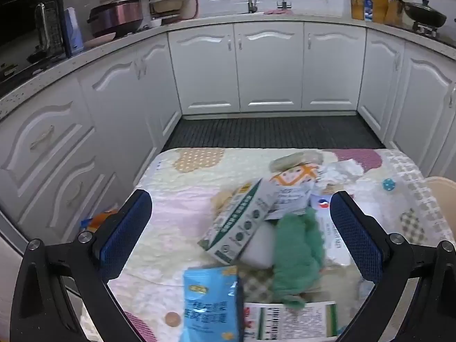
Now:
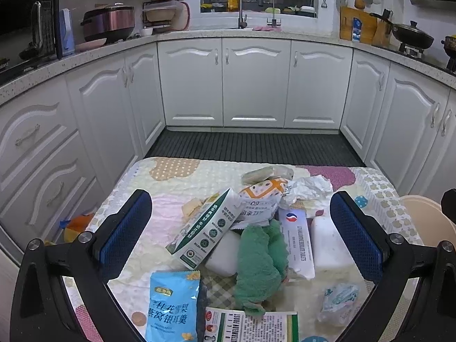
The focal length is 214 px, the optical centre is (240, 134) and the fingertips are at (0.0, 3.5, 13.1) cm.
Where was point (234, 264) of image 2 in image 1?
[270, 256]
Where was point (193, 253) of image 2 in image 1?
[228, 247]
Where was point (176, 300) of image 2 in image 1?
[213, 298]
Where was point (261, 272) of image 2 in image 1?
[300, 263]
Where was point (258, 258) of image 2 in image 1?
[296, 249]
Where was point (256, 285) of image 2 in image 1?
[295, 276]
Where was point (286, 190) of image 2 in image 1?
[318, 176]
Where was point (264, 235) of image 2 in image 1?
[300, 224]
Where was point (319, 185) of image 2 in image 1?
[351, 169]
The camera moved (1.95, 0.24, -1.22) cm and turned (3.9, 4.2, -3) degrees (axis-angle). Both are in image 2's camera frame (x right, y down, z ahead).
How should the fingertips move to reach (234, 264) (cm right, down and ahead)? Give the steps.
In image 1: (270, 256)
Lens distortion: too large to triangulate
Depth by eye ≈ 22.6 cm
Right of the camera ≈ -0.8 cm
Down from the camera ≈ 15.8 cm
Offset = (right, down, depth) − fingertips = (-0.8, 15.8, 22.6) − (0.0, 3.5, 13.1) = (-0.8, 12.3, 9.5) cm
Between the fingers? no
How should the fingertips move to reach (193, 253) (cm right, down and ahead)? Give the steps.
In image 1: (228, 247)
Lens distortion: too large to triangulate
Depth by eye ≈ 22.3 cm
Right of the camera ≈ -5.6 cm
Down from the camera ≈ 14.2 cm
Offset = (right, down, depth) − fingertips = (-5.6, 14.2, 22.3) − (0.0, 3.5, 13.1) = (-5.6, 10.7, 9.2) cm
Between the fingers? no
